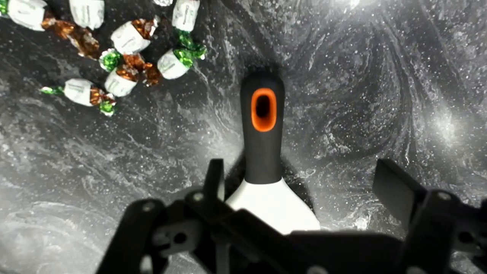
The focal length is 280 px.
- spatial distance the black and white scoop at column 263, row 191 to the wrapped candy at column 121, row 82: 6.2 inches
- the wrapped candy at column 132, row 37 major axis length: 1.2 inches
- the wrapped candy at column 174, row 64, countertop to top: 0.6 inches
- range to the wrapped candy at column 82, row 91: 8.6 inches
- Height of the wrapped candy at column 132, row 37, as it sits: 0.6 inches
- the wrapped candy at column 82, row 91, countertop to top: 0.7 inches
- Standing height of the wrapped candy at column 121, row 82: 0.7 inches
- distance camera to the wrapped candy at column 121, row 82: 8.5 inches
